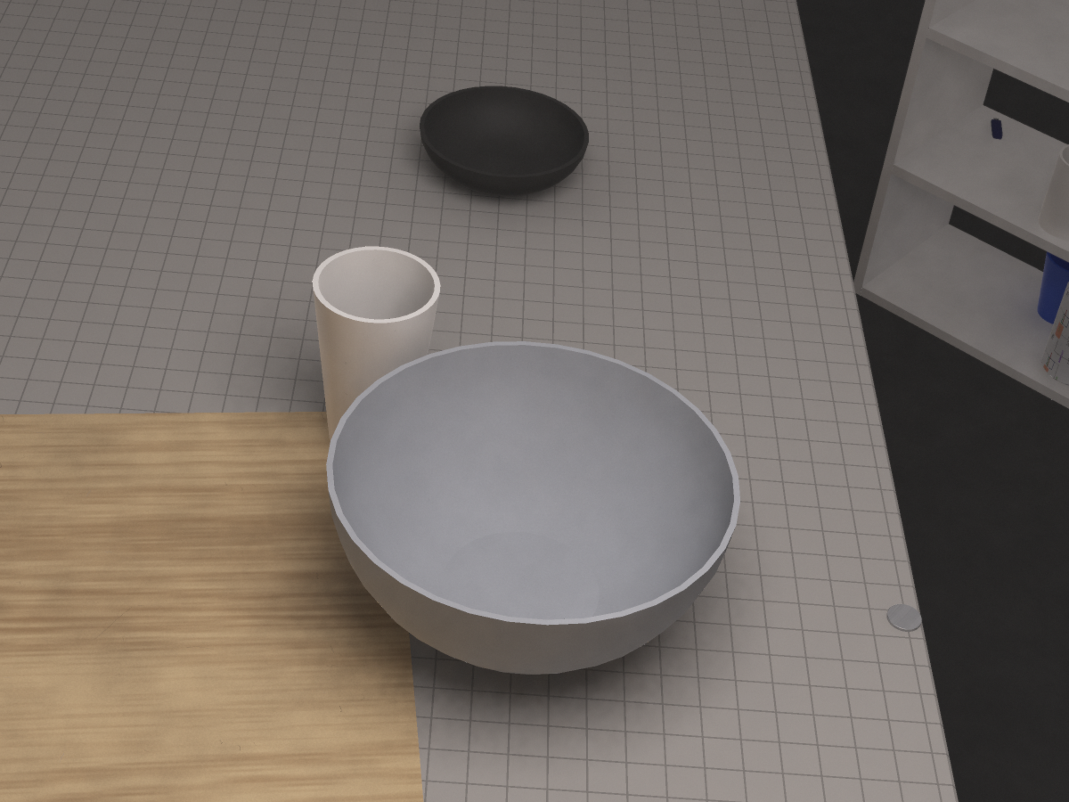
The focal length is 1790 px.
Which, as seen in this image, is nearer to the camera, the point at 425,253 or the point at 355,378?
the point at 355,378

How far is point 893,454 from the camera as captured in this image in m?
2.179

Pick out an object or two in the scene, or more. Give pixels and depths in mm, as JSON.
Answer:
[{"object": "cup", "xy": [364, 340], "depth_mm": 919}]

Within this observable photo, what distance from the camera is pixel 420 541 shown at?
927 mm

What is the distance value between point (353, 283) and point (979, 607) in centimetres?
122.2

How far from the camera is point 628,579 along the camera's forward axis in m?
0.920

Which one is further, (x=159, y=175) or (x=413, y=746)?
(x=159, y=175)

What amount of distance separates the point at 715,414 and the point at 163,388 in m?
0.317

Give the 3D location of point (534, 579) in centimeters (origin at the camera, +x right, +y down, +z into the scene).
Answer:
(0.0, 9.2, 92.1)

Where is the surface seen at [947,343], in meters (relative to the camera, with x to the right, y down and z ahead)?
(0.544, -0.076, 2.361)

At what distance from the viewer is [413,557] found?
918 millimetres

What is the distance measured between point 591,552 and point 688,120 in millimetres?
458

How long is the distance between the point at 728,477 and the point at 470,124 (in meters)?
0.446

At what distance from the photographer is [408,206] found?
117.6cm

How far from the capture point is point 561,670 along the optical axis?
83.1 cm

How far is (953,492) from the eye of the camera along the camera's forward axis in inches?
84.12

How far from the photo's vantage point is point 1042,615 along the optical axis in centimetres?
199.3

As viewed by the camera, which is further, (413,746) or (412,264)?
(412,264)
